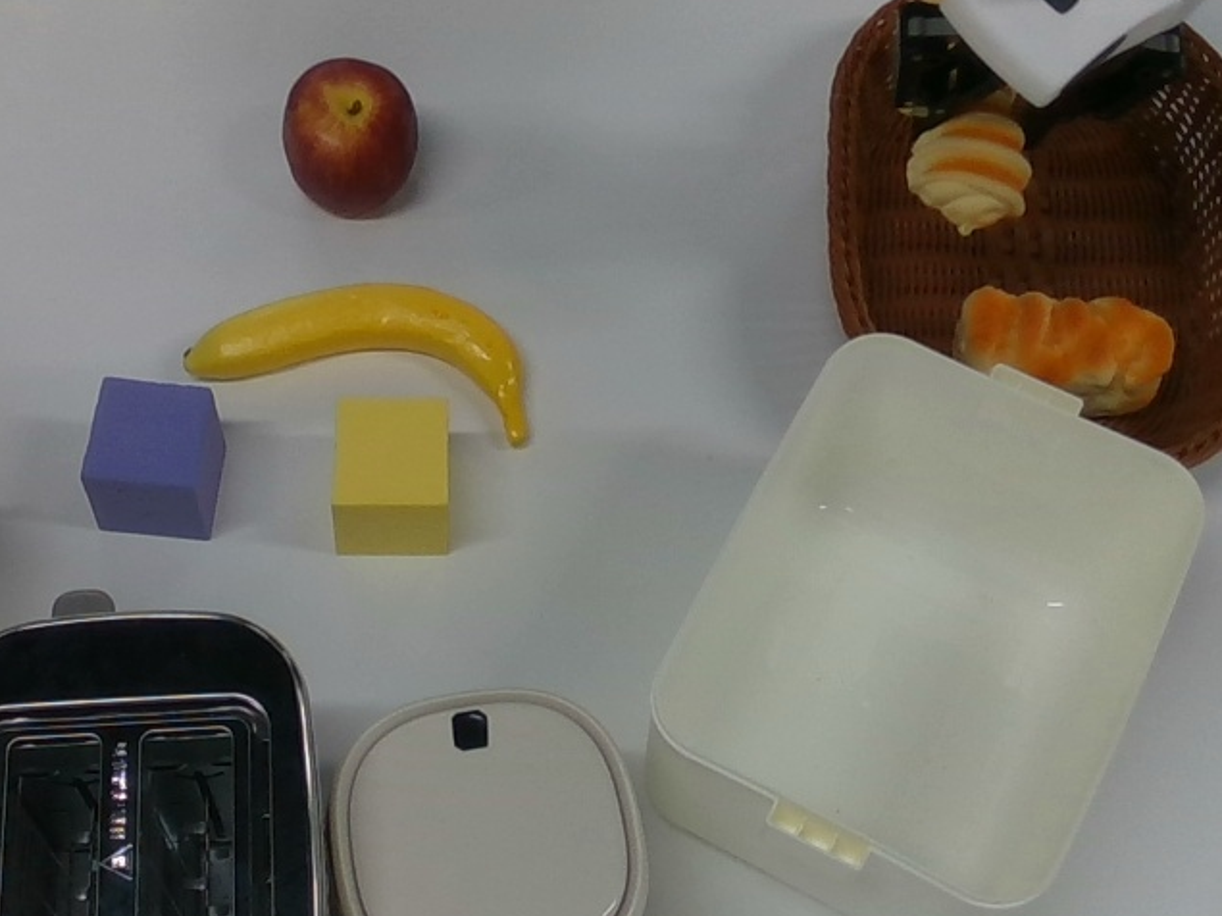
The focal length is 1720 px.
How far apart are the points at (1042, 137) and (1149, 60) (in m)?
0.081
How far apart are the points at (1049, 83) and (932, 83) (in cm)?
16.8
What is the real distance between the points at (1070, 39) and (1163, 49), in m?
0.152
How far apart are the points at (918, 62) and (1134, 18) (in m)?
0.143
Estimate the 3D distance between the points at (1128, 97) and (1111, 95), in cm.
1.8
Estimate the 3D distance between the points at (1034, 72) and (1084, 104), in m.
0.185
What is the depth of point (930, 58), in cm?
83.1
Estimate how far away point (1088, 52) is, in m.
0.706
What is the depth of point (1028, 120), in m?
0.916
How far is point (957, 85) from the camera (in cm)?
85.6
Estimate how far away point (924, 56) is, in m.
0.828
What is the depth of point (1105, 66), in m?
0.779
